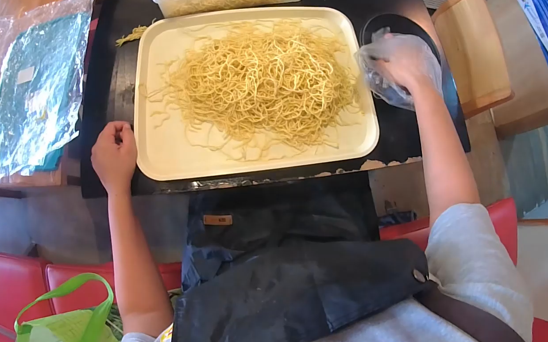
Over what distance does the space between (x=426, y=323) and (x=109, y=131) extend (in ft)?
1.549

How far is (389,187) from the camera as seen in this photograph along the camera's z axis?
1183mm

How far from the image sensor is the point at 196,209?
576 millimetres

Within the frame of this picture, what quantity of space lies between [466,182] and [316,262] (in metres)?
0.249

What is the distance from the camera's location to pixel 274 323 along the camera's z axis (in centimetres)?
19.7

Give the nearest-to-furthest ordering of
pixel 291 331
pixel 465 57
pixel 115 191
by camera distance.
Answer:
pixel 291 331 < pixel 115 191 < pixel 465 57

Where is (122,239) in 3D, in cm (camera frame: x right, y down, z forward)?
(-22.1, 10.5, 34.5)

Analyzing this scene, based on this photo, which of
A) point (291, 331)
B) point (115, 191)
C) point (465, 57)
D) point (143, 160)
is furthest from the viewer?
point (465, 57)

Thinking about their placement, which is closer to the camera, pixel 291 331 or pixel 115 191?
pixel 291 331

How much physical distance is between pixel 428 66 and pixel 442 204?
20.8 cm

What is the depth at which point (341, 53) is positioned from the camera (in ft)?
1.538

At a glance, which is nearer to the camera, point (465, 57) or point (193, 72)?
point (193, 72)

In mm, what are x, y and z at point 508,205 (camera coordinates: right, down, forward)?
(862, 157, 718)

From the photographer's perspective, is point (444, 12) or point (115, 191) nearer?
point (115, 191)

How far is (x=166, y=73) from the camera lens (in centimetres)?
43.0

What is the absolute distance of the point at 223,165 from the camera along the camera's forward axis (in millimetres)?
426

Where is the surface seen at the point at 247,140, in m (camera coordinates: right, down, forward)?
(-0.043, -0.048, 0.434)

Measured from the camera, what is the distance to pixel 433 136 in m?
0.339

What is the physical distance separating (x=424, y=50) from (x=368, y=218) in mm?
364

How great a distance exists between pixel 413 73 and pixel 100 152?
19.48 inches

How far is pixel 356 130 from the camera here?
1.492 feet

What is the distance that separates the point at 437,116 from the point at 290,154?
238 mm

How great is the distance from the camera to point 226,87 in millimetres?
404
